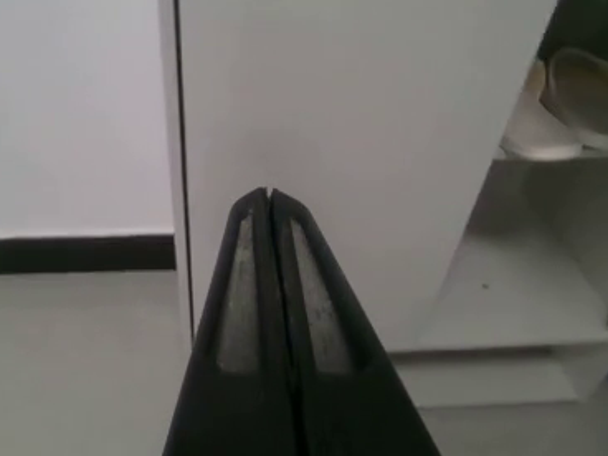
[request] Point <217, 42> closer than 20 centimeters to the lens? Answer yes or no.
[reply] no
